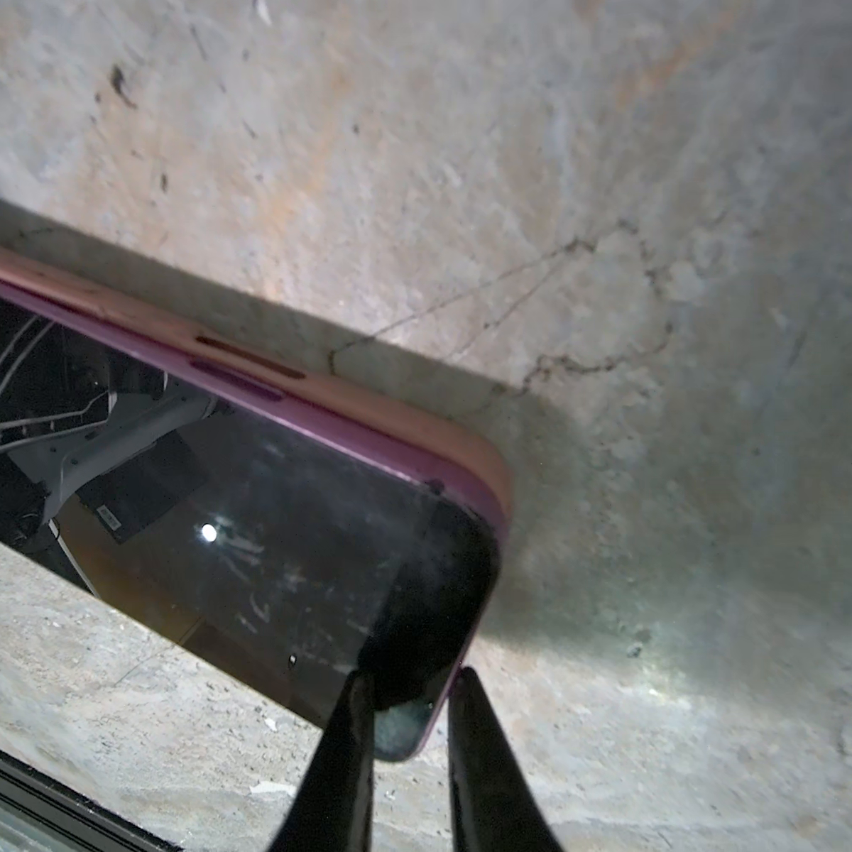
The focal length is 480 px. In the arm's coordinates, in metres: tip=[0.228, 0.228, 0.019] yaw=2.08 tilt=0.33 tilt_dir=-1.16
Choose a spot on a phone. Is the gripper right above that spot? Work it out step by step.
Phone: pixel (263, 507)
Spot straight below the gripper: (426, 627)
Offset right in the image: about -0.029 m
Offset up in the image: about 0.032 m
Image right, in the arm's axes = (cos(yaw), sin(yaw)) = (cos(2.08), sin(2.08)) = (-0.487, 0.873)
Image up, in the arm's axes = (-sin(yaw), cos(yaw)) = (-0.873, -0.487)
Move = offset right * image right + offset up * image up = -0.029 * (-0.487, 0.873) + 0.032 * (-0.873, -0.487) = (-0.014, -0.041) m
Goal = tip + move = (0.228, 0.228) + (-0.014, -0.041) = (0.214, 0.187) m
Length of the move = sqrt((-0.014)^2 + (-0.041)^2) = 0.043 m
Lined up (within 0.02 m)? 0.043 >= 0.02, so no
